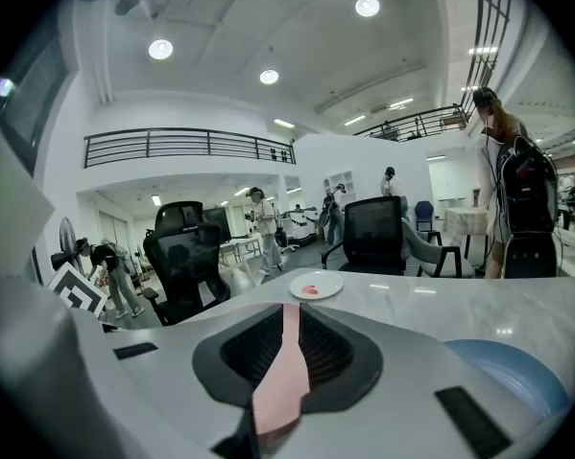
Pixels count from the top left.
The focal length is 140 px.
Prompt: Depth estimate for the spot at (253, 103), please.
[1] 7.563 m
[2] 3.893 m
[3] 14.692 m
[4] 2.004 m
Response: [2]

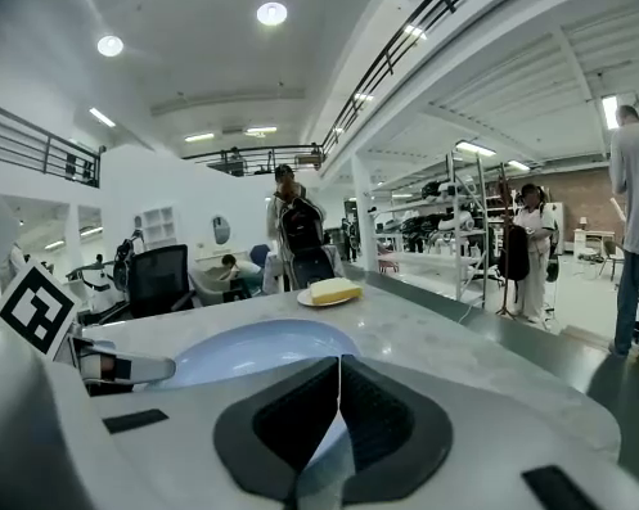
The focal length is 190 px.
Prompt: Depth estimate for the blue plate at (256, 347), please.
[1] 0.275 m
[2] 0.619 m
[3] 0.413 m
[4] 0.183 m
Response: [1]

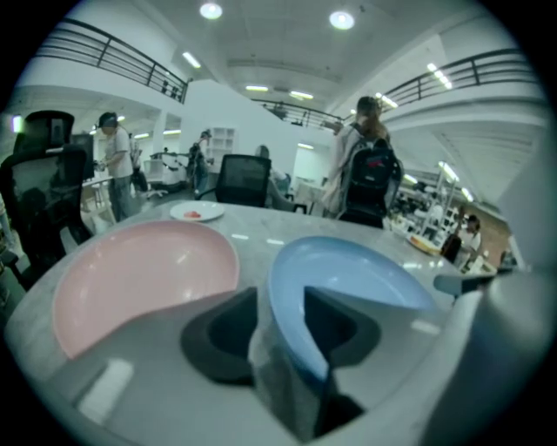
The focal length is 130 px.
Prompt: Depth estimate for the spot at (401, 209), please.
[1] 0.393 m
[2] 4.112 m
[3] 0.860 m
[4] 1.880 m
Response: [4]

